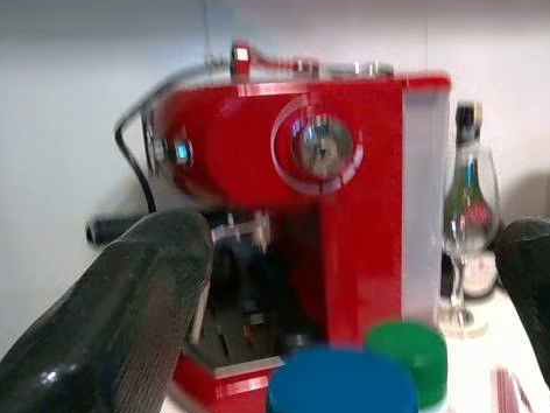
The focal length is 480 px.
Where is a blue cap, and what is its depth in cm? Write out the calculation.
Position in the image: (337, 403)
Endpoints: (267, 401), (417, 401)
Size in pixels = 417 - 267 = 150 px
Real size ≈ 3.2 cm
Depth = focal length * real size / size in pixels = 480 * 3.2 / 150 = 10.2 cm
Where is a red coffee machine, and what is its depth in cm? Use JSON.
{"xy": [322, 159], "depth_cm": 35.9}
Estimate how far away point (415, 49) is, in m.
0.62
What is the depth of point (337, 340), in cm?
40.7
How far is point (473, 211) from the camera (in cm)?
53.1
